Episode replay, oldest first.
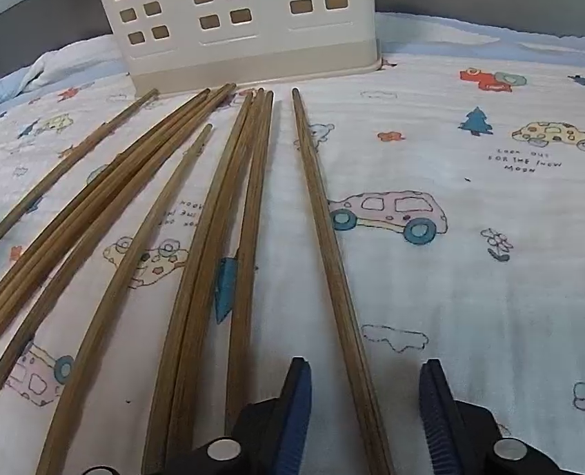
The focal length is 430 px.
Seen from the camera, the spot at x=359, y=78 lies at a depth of 0.265 meters.
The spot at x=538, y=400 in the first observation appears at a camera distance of 0.106 meters.
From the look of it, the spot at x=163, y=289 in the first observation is 0.166 meters from the camera.
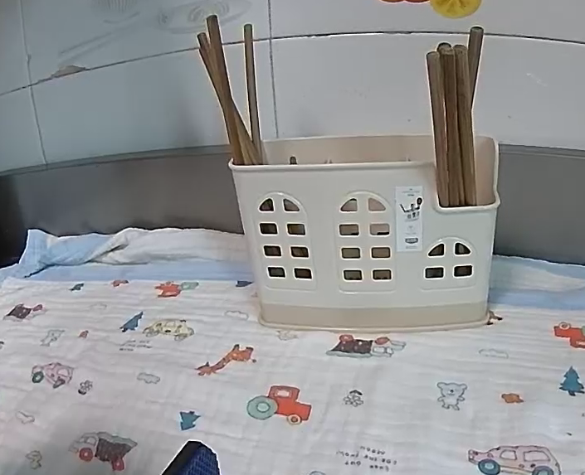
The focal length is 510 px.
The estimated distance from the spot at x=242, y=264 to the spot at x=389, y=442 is 0.271 meters.
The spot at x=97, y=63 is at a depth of 0.543 meters.
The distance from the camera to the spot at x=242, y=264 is 0.520 meters.
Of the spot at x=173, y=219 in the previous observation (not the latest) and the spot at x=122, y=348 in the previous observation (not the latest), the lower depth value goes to the spot at x=122, y=348 in the previous observation (not the latest).
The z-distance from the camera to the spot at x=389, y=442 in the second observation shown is 0.293 meters.
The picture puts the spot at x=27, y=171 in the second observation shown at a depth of 0.614 meters.
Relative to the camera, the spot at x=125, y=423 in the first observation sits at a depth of 0.128 meters.
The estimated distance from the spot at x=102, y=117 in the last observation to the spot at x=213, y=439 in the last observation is 0.412 meters.
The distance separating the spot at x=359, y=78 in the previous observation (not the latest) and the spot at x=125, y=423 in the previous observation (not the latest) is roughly 0.238 meters.
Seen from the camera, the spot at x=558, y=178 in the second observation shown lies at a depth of 0.433 meters.
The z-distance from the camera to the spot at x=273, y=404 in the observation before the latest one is 0.095 meters.
